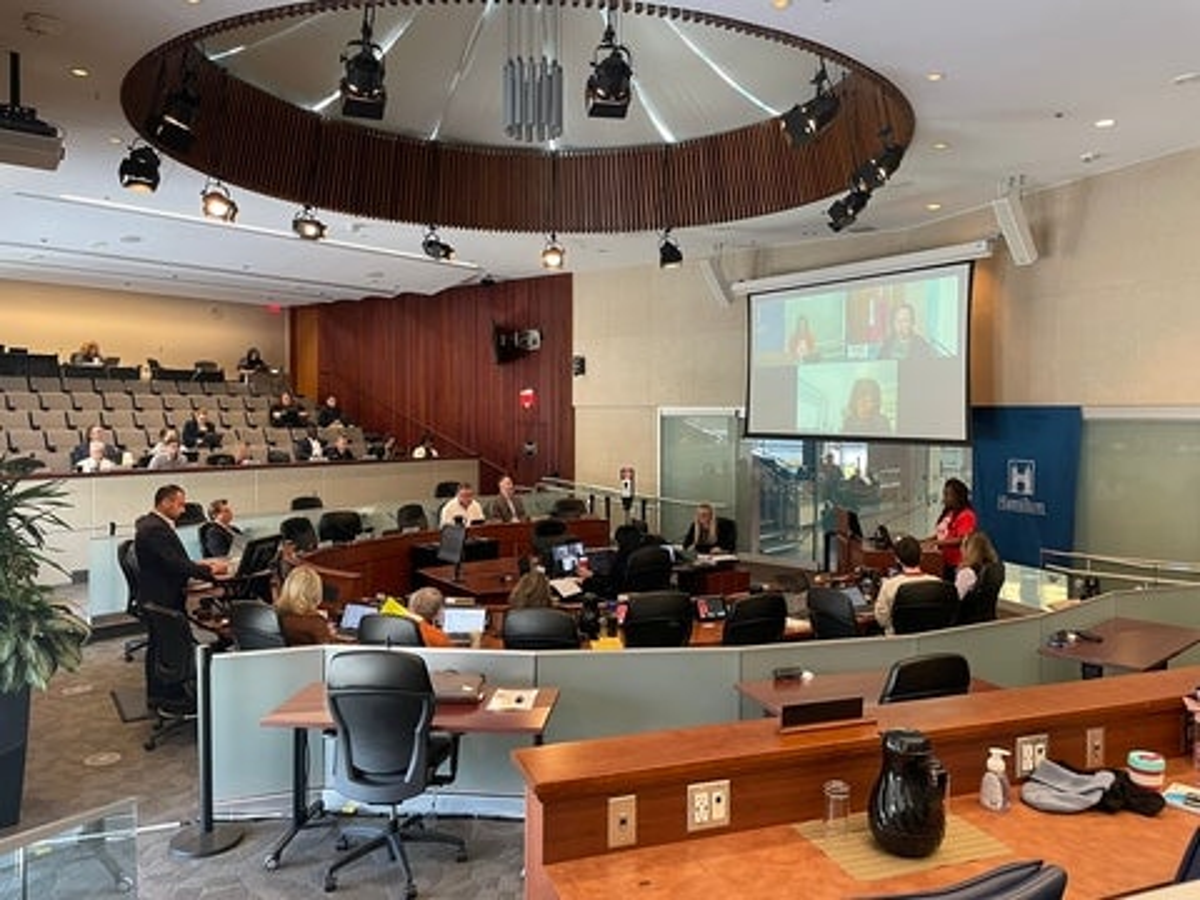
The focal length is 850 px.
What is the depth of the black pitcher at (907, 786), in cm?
214.8
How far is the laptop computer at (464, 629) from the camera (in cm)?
512.1
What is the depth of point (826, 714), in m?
2.453
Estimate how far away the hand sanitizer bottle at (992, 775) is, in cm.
241.6
